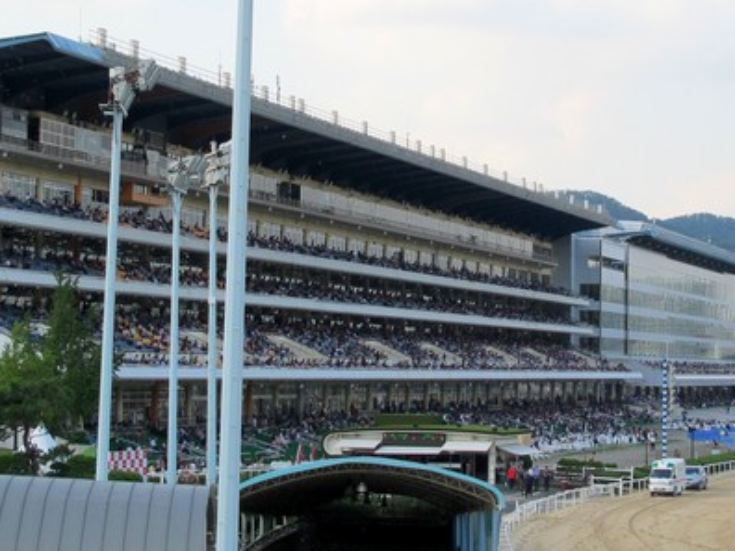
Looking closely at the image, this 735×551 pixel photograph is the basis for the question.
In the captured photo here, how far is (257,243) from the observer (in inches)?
2673

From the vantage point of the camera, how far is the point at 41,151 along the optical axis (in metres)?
54.9

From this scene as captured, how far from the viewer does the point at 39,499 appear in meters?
22.3

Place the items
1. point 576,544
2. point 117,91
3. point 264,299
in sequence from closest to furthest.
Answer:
1. point 117,91
2. point 576,544
3. point 264,299

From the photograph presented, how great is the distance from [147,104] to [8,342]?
1708 centimetres

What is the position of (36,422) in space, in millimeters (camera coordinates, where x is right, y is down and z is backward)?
(-8777, 3878, -39730)

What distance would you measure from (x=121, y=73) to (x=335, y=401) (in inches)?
1851

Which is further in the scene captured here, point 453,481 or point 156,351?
point 156,351

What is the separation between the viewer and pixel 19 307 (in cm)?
5273

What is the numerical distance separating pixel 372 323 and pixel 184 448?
27558 mm

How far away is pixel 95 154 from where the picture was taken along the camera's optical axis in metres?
58.1

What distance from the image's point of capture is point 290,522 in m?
40.7

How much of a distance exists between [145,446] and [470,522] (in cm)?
1759

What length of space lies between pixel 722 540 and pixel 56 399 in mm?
19477

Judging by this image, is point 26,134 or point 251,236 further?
point 251,236

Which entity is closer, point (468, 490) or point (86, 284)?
point (468, 490)

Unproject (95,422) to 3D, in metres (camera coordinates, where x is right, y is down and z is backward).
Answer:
(-8.81, 4.75, -48.53)

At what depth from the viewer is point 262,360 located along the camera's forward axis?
61346mm

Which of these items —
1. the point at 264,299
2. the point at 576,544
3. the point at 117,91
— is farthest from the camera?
the point at 264,299

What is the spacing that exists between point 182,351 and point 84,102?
421 inches

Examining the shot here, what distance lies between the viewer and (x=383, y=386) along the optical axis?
255ft

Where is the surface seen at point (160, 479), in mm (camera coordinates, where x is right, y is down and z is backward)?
(-5562, 5488, -40252)

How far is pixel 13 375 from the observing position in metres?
40.0
